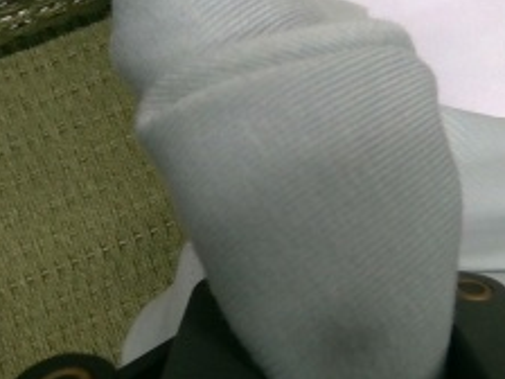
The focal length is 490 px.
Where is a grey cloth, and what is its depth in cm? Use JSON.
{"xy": [291, 131], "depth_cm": 6.0}
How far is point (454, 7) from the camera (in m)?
0.43
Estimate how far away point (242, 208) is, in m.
0.06
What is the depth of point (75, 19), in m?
0.38
